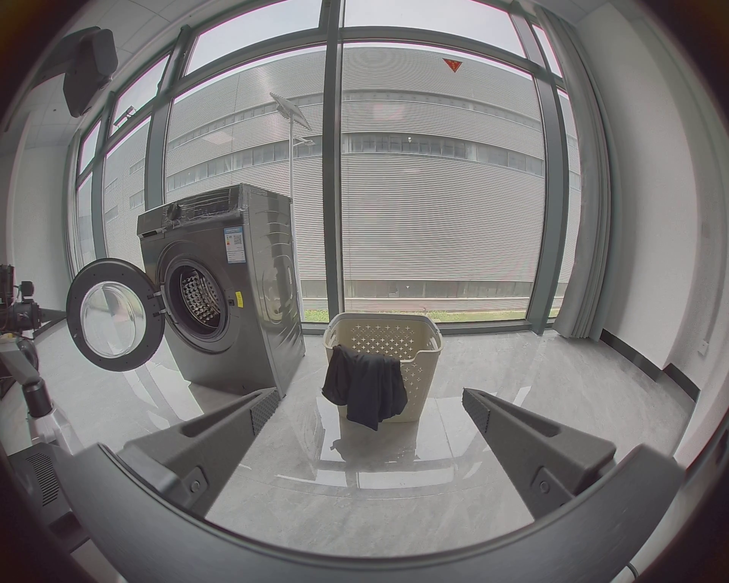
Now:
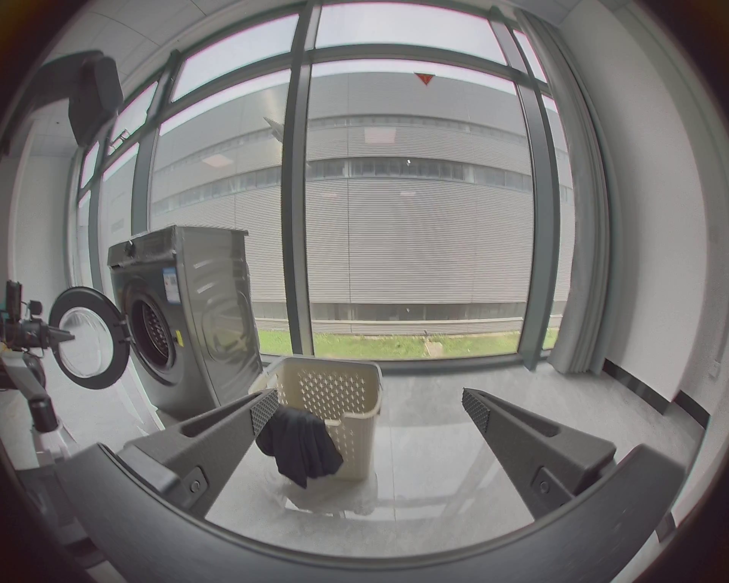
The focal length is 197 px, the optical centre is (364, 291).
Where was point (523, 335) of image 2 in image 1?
[531, 304]
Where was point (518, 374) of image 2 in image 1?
[527, 337]
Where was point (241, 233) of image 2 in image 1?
[287, 200]
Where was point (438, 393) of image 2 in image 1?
[462, 350]
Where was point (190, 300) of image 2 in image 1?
[254, 259]
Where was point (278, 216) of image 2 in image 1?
[313, 186]
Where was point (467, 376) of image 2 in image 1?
[484, 337]
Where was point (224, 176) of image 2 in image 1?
[253, 146]
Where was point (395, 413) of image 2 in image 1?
hidden
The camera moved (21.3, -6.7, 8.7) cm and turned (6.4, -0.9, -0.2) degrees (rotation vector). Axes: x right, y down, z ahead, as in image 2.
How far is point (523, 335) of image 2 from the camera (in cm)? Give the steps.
In image 1: (531, 304)
Lens distortion: too large to triangulate
Depth ≈ 111.8 cm
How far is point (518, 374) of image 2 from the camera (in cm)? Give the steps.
In image 1: (527, 337)
Lens distortion: too large to triangulate
Depth ≈ 100.9 cm
